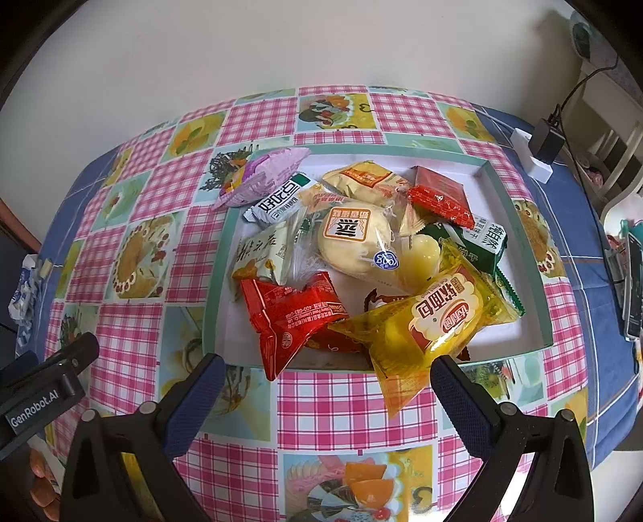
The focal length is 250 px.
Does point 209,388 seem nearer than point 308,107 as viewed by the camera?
Yes

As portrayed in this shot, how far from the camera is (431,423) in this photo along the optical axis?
0.150 metres

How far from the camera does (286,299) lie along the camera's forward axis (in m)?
0.149

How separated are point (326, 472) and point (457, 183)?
290 millimetres

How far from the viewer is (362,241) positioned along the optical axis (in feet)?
0.513

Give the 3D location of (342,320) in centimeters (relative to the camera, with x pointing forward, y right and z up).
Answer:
(14.8, 1.0, -2.3)

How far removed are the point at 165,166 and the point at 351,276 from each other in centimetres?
34.5

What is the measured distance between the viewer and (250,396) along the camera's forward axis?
167 millimetres

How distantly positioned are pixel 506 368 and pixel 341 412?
0.472 feet

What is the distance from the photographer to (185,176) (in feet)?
0.916

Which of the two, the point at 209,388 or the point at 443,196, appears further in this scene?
the point at 443,196

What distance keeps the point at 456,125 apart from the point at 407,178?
20.3 centimetres

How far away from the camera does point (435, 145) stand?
0.276m

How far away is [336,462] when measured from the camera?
0.467 feet

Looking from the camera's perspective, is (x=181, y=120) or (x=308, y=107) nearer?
(x=308, y=107)

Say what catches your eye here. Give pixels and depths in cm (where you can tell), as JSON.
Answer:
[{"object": "clear-wrapped bun", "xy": [354, 241]}, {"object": "black plug", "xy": [541, 148]}, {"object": "purple packet", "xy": [261, 176], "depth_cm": 17.9}, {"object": "shallow green-rimmed tray", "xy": [519, 225], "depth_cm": 18.9}, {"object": "red packet", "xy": [293, 317], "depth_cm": 14.1}, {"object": "yellow bread packet", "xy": [438, 321], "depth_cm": 11.3}]

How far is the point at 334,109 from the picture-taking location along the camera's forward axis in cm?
31.0

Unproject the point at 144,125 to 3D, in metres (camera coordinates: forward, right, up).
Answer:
(0.363, -0.412, 0.357)
